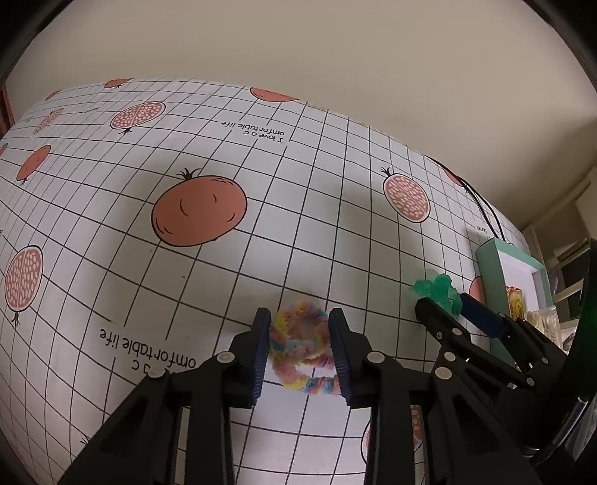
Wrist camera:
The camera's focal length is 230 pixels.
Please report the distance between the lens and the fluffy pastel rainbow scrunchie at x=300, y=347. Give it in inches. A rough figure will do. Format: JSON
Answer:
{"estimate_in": 5}
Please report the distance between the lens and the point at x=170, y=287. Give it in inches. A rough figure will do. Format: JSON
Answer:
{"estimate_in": 5}
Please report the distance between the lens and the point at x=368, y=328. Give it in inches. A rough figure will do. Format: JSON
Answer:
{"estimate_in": 6}
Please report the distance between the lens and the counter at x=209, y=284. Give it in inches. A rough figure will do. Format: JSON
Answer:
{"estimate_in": 5}
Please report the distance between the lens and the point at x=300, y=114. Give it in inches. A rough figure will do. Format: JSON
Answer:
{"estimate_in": 9}
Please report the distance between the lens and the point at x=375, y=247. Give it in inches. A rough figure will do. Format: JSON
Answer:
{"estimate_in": 7}
